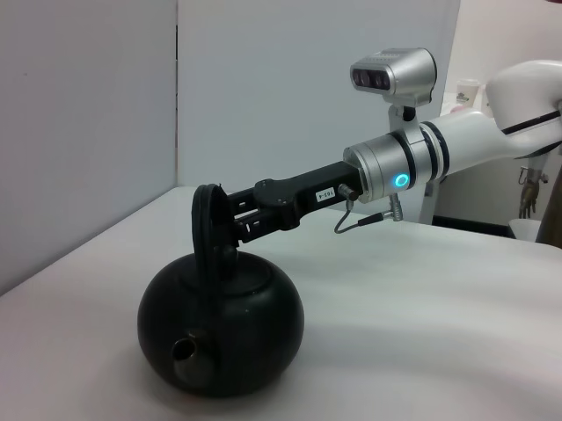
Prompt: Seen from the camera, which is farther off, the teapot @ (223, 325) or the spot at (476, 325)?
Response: The spot at (476, 325)

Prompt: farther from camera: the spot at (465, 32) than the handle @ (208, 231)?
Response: Yes

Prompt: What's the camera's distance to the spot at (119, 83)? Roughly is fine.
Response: 674 mm

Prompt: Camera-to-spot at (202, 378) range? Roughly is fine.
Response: 373 mm

